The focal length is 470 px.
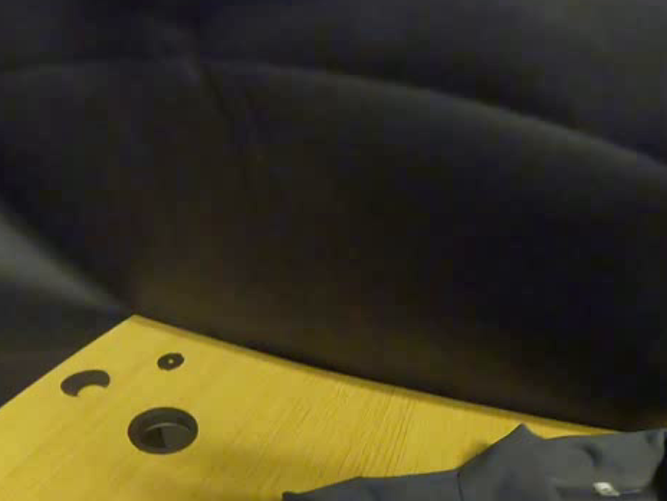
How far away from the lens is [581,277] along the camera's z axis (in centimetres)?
23.6

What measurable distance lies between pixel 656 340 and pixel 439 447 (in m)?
0.178

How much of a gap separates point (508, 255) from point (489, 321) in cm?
5.6

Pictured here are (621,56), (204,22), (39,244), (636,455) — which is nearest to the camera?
(621,56)

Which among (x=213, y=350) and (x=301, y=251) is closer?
(x=301, y=251)

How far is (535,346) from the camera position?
0.895 feet

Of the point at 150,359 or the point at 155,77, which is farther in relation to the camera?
the point at 150,359

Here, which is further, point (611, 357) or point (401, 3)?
point (611, 357)

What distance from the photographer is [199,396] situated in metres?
0.348

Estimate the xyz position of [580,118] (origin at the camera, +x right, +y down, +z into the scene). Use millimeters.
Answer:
(114, -78, 194)

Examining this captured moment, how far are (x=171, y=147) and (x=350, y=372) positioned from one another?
229 millimetres

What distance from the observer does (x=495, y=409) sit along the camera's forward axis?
33.4 centimetres

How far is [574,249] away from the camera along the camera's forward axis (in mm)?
229

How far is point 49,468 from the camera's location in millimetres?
248

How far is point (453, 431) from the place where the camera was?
0.314 meters

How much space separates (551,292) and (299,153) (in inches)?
6.77

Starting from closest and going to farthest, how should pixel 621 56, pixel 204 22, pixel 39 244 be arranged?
1. pixel 621 56
2. pixel 204 22
3. pixel 39 244

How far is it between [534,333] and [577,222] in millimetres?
92

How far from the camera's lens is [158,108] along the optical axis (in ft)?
0.866

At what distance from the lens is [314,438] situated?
12.14 inches

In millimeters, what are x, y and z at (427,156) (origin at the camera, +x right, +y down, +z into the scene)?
(46, -56, 231)

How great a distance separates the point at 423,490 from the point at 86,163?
347 mm

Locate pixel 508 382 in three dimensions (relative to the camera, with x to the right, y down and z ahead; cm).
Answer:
(12.3, 10.5, 29.8)
